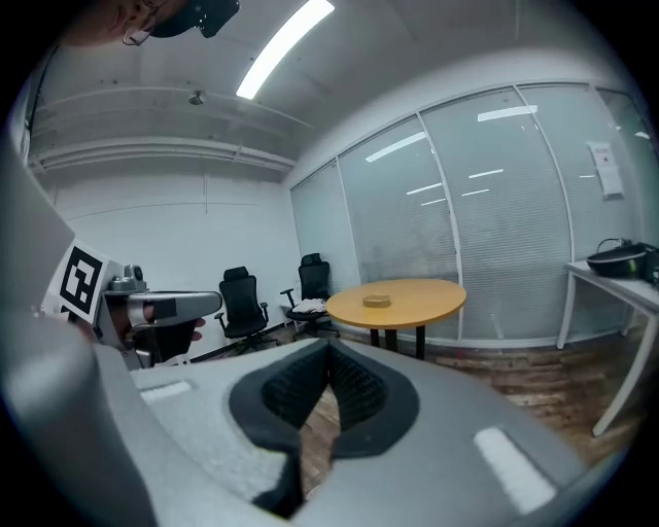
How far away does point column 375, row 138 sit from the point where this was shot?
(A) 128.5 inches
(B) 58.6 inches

B

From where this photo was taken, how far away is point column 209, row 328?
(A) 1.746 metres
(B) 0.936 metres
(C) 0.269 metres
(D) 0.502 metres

A

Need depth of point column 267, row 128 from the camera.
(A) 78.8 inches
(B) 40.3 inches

A

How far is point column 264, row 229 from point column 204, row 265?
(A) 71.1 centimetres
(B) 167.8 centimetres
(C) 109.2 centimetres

C

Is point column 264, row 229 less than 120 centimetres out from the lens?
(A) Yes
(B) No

B

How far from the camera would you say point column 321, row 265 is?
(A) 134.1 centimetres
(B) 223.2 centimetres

B

